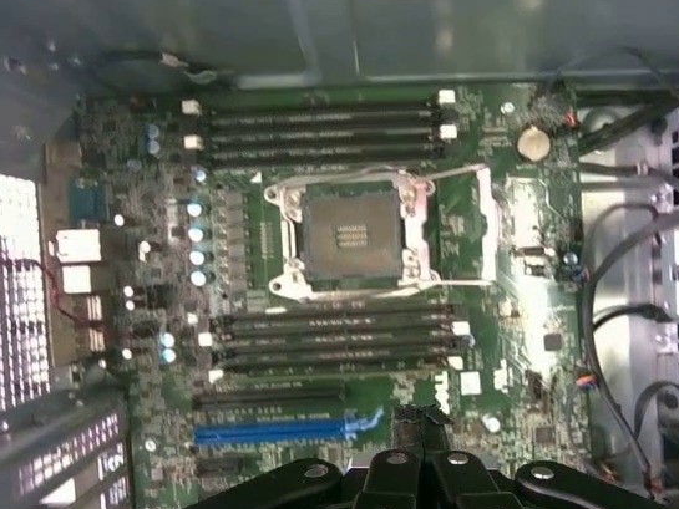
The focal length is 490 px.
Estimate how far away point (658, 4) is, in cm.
21.7
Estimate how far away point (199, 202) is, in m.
0.294
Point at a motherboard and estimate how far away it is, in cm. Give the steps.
Location: (318, 259)
Endpoints: (92, 313), (583, 277)
Apparent size = √((583 - 92)² + (313 - 277)²) = 492 px
Real size ≈ 29.0 cm
Depth = focal length · real size / apparent size = 490 · 29.0 / 492 = 28.9 cm
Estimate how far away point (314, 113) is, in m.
0.294
